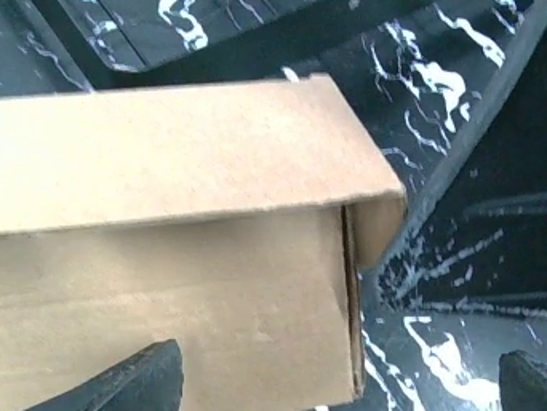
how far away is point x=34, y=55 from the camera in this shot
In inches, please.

16.5 in

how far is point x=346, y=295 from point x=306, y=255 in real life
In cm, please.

1.6 cm

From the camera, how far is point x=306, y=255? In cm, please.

14.7 cm

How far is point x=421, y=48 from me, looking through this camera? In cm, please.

45.3 cm

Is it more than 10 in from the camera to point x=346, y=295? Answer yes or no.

no

